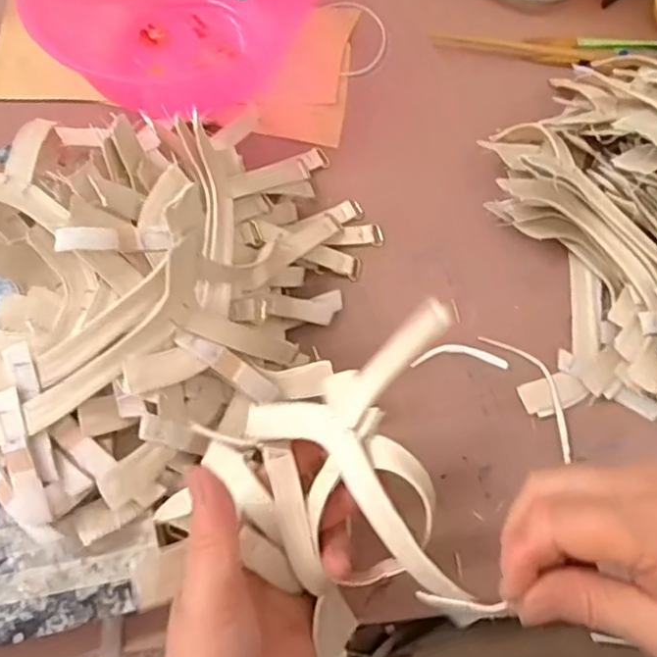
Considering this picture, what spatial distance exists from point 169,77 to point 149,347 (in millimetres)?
236

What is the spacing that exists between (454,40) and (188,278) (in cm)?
30.9

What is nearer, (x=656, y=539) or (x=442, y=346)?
(x=656, y=539)

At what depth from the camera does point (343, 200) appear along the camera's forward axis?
1.457 feet

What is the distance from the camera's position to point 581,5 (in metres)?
0.491

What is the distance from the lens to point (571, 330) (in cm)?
41.8

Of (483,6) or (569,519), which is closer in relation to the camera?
(569,519)

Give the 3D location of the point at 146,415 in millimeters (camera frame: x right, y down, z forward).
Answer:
(-96, 45, 334)

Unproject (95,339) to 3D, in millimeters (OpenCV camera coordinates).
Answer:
(-120, 6, 322)

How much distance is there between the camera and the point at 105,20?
0.465m

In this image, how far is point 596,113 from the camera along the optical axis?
39.6 cm

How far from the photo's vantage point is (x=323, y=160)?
17.69 inches

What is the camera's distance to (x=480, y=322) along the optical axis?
1.392ft

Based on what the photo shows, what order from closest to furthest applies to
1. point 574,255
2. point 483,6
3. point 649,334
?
point 649,334, point 574,255, point 483,6

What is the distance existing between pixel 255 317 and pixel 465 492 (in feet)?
0.549

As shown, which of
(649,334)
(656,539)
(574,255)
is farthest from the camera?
(574,255)

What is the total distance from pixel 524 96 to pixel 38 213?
1.160 feet

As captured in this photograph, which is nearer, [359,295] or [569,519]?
[569,519]

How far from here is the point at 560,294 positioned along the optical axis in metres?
0.428

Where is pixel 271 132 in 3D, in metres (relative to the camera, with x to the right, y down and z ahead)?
(-0.042, -0.143, 0.450)

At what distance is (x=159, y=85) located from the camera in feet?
1.469

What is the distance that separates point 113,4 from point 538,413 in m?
0.430

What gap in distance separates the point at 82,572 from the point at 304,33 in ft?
1.305
